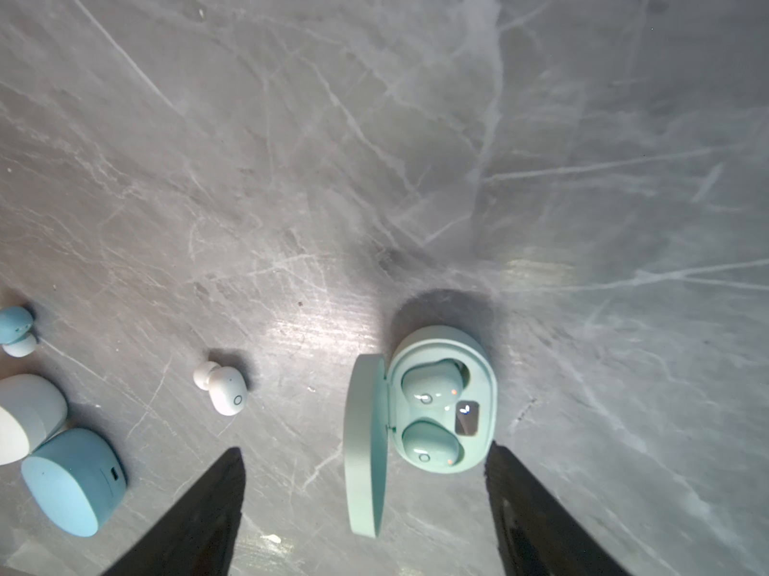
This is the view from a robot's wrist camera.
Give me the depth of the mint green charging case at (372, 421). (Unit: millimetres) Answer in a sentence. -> Measured from the camera, the mint green charging case at (372, 421) is 98 mm away.
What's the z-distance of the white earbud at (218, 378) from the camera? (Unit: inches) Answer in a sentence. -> The range from the camera to the white earbud at (218, 378) is 5.8 in.
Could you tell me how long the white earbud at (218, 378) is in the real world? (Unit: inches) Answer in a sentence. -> Lengthwise, the white earbud at (218, 378) comes in at around 1.1 in.
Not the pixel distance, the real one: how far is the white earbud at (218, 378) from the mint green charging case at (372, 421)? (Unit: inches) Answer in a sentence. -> The estimated distance from the mint green charging case at (372, 421) to the white earbud at (218, 378) is 3.3 in.
